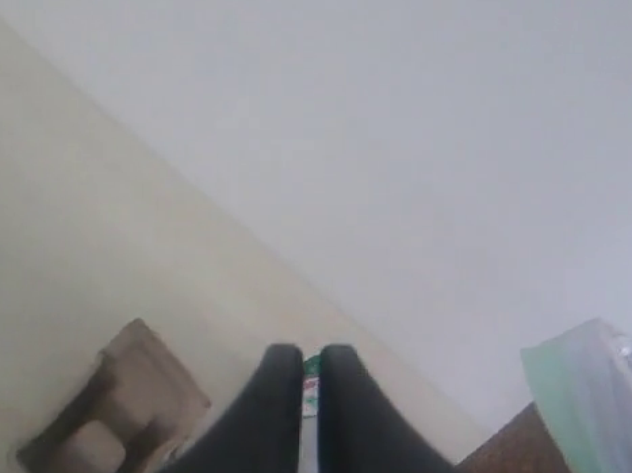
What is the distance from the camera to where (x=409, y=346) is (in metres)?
0.77

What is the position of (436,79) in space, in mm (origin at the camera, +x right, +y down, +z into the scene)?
(109, -143, 605)

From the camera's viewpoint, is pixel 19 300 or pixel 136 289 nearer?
pixel 19 300

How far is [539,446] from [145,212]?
36.2 centimetres

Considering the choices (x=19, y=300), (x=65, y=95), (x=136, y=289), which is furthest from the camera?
(x=65, y=95)

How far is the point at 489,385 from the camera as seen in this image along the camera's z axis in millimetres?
793

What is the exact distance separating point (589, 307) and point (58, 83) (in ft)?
1.92

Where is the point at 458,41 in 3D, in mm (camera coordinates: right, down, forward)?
(125, -171, 586)

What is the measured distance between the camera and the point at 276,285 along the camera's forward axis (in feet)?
2.21

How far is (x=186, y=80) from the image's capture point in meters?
0.62

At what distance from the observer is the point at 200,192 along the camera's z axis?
0.68 m

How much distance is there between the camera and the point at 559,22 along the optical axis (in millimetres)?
572

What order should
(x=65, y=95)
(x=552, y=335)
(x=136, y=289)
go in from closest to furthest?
(x=136, y=289) < (x=65, y=95) < (x=552, y=335)

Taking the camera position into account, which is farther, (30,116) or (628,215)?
(628,215)

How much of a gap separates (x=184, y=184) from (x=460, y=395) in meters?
0.41

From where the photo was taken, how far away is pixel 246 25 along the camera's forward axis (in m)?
0.59

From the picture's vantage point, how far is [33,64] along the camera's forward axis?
0.60 meters

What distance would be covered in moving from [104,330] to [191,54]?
0.28 meters

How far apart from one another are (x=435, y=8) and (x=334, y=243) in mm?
253

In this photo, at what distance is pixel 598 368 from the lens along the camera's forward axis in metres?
0.40

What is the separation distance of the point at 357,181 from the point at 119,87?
0.24m

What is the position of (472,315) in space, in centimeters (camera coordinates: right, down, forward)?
(17.5, 8.8, 74.2)
